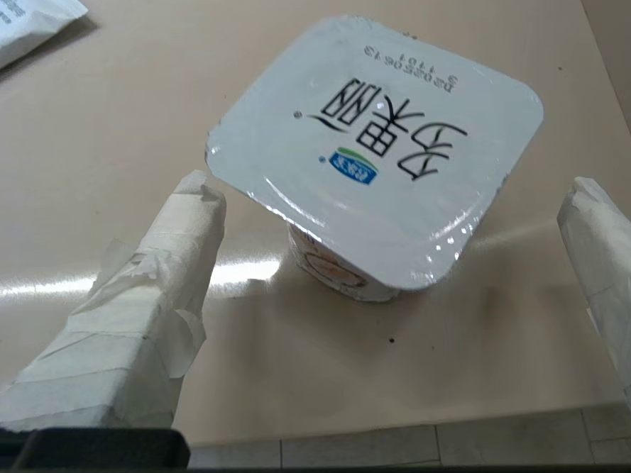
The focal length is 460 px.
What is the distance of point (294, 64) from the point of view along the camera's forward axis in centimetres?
11.3

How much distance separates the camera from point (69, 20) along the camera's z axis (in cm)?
19.6

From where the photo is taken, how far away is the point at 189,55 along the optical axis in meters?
0.19

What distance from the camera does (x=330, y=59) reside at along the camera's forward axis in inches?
4.46

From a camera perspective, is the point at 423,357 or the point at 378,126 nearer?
the point at 378,126

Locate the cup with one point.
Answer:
[375, 151]

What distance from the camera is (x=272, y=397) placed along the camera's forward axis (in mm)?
142

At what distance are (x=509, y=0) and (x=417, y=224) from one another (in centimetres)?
16.5

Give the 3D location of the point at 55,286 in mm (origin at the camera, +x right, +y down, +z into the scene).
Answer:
(-85, 16, 159)

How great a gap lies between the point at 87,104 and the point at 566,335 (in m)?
0.20

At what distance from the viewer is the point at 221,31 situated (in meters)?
0.20

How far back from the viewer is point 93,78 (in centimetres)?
19.1

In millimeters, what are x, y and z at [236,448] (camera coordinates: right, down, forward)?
(-23, 64, 140)

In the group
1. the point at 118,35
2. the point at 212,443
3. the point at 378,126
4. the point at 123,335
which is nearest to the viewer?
the point at 123,335

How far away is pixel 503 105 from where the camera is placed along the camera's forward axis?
0.10 meters

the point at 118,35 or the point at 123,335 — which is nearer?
the point at 123,335

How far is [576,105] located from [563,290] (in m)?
0.08

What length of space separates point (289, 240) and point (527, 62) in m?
0.13
